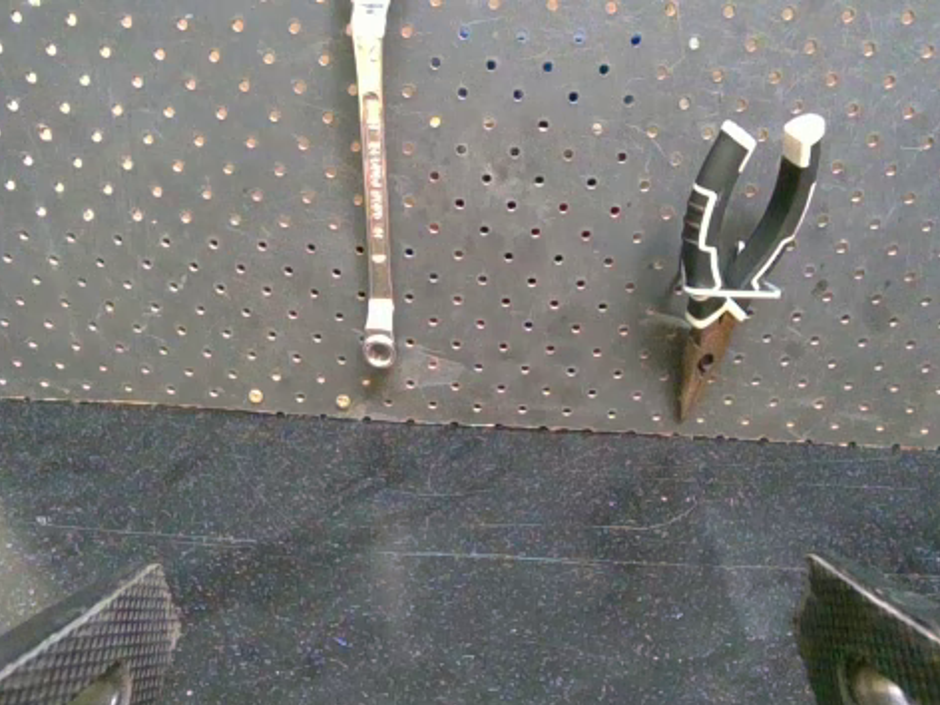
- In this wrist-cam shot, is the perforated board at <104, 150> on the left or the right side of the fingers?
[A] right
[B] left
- B
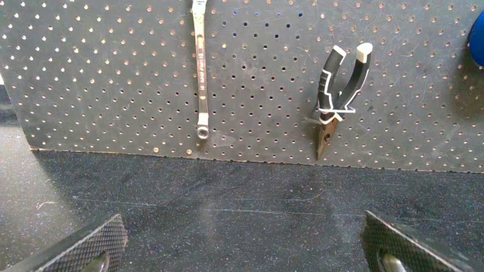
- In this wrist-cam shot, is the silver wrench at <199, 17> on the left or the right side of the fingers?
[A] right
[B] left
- B
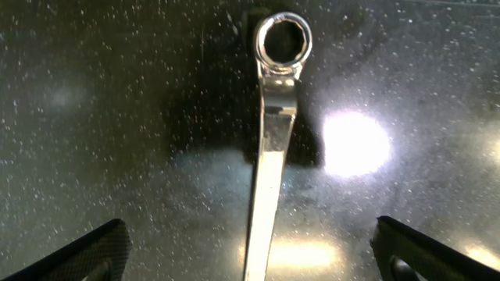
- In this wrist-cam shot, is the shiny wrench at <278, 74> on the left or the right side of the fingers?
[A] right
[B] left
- A
